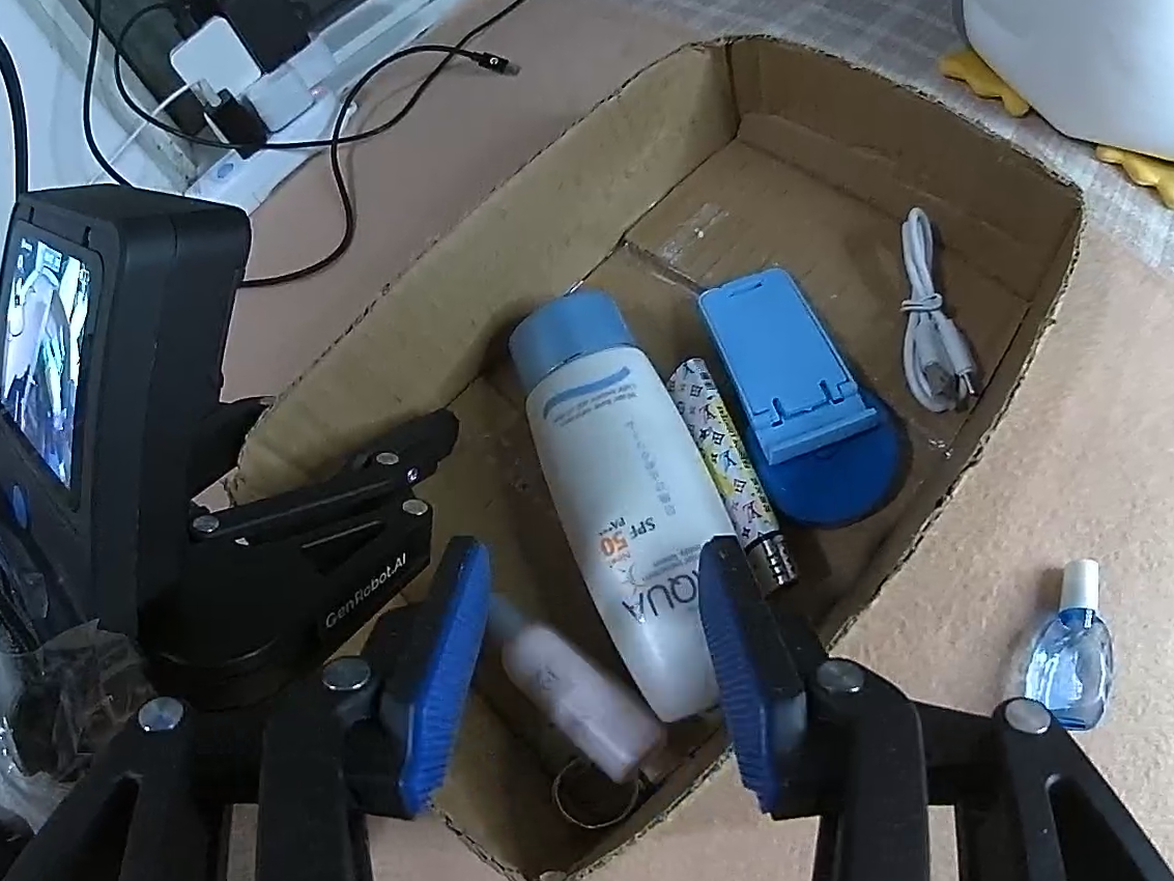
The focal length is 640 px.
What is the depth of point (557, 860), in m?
0.13
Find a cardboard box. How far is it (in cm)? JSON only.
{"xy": [741, 157], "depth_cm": 27.2}
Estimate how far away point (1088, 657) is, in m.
0.14
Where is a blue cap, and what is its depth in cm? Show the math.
Position in the image: (574, 325)
Edges: (512, 359), (619, 310)
Size in the image = √((619 − 512)² + (359 − 310)²) = 118 px
Actual size ≈ 4.1 cm
Distance from the camera = focal length × actual size / size in the image = 640 × 4.1 / 118 = 22.2 cm
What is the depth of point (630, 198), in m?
0.26
